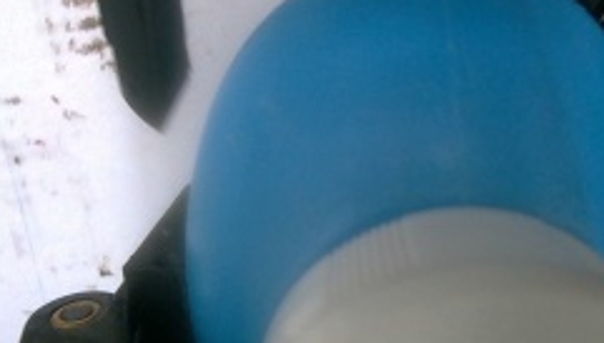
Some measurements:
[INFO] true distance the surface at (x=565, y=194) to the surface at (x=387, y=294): 0.032 metres
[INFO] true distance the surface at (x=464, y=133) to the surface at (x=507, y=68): 0.012 metres
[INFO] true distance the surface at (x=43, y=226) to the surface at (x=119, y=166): 0.059 metres
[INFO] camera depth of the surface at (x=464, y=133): 0.075 metres
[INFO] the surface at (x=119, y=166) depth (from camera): 0.292 metres
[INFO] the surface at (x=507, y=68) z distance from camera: 0.078 metres
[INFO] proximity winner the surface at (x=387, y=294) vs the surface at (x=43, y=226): the surface at (x=387, y=294)
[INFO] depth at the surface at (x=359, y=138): 0.079 metres
